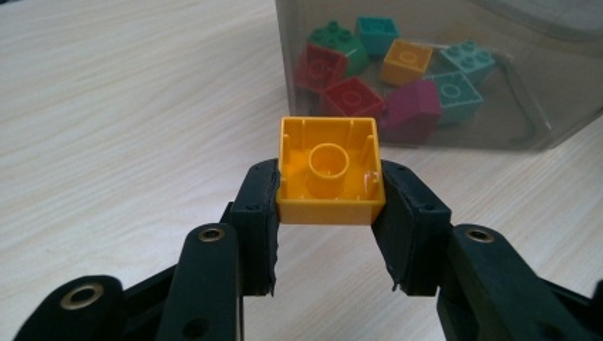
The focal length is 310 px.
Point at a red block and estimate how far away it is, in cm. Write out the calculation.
Pixel: (349, 101)
Edge pixels: (323, 96), (380, 97)
Size in the image = √((380 − 323)² + (97 − 96)²) = 57 px
Real size ≈ 3.4 cm
Distance = focal length × real size / size in the image = 310 × 3.4 / 57 = 18.5 cm
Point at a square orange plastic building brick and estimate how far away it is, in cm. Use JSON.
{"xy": [332, 193], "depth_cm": 10.4}
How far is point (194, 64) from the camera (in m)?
0.275
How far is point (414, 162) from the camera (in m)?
0.217
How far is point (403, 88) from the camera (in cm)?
17.3
